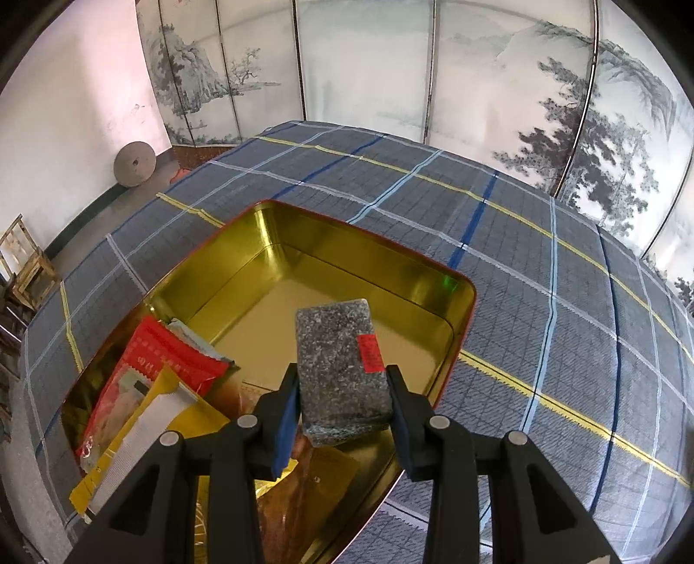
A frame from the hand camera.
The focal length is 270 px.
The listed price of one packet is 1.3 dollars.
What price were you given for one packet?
1.3 dollars
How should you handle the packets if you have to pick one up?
I should grip it gently and lift slowly so the wrapper doesn't tear or get crushed.
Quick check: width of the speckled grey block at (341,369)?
about 3.4cm
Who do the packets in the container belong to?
I can't tell who owns them from a photo.
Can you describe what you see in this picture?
My black gripper is around a speckled grey block with a red patch, above a gold-lined container of packets on a plaid-covered table, with panels showing painted landscapes behind.
